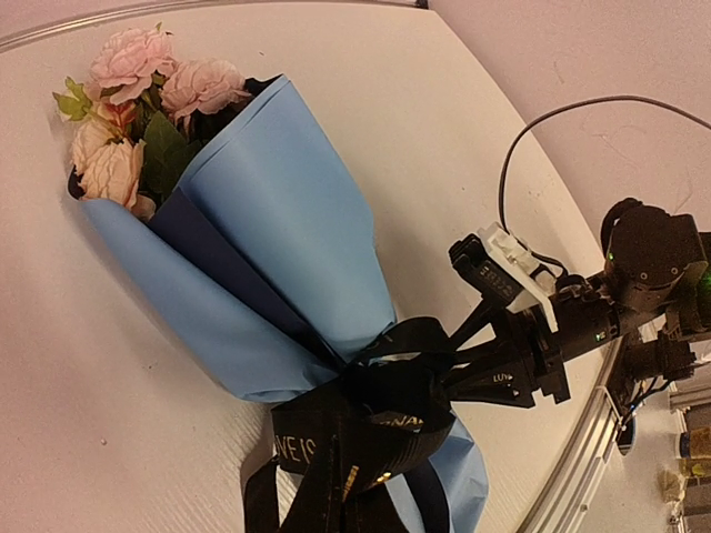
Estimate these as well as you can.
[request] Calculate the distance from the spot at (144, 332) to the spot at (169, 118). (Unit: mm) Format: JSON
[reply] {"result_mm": 148}
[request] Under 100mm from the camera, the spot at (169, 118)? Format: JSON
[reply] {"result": false}
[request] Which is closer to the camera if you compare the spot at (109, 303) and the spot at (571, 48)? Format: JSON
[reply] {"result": "spot at (109, 303)"}
